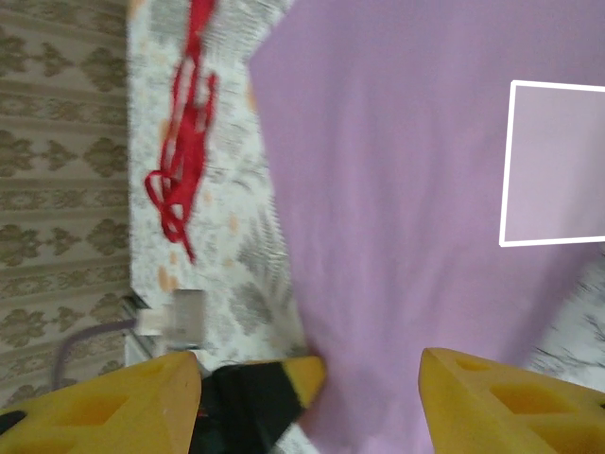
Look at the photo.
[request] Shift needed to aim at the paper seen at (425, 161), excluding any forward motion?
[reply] Right: 68 mm; up: 17 mm
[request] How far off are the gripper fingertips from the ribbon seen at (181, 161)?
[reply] About 374 mm
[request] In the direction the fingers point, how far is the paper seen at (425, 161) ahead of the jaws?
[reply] About 134 mm
